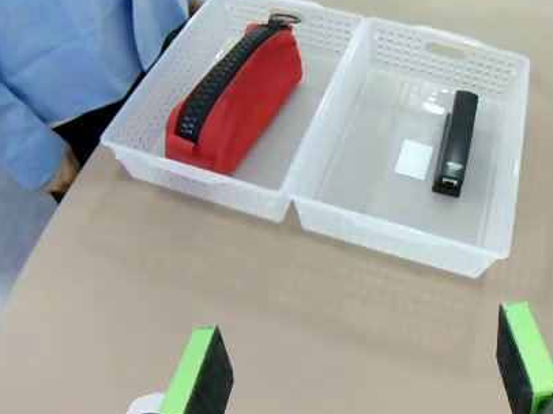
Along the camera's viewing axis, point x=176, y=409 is 0.11 m out.
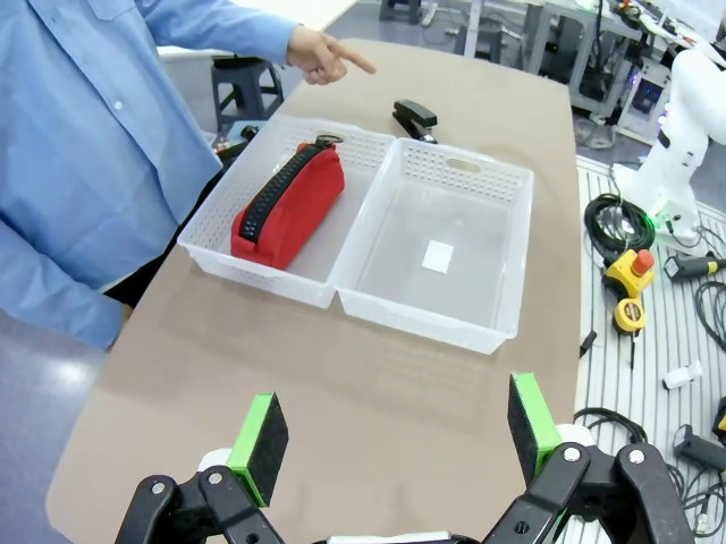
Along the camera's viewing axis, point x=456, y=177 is 0.63 m out.
